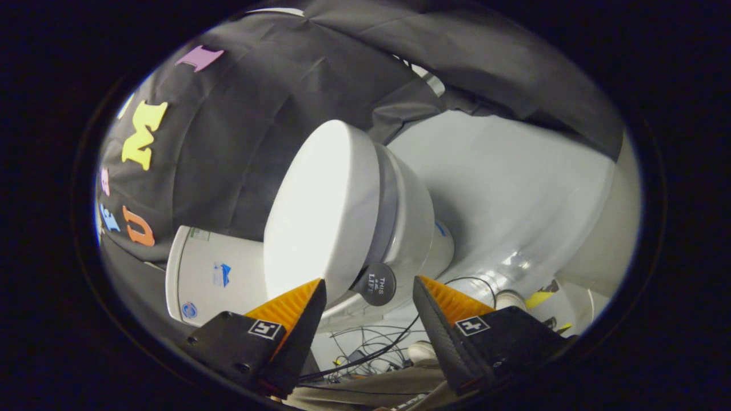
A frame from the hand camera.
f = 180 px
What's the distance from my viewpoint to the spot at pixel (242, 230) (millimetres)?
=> ~939 mm
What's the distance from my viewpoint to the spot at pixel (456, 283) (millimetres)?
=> ~375 mm
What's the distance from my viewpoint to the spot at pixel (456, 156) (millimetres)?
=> ~521 mm
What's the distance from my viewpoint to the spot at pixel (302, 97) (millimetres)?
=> ~653 mm
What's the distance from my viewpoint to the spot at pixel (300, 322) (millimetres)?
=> ~79 mm
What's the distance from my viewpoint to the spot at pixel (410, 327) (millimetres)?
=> ~418 mm
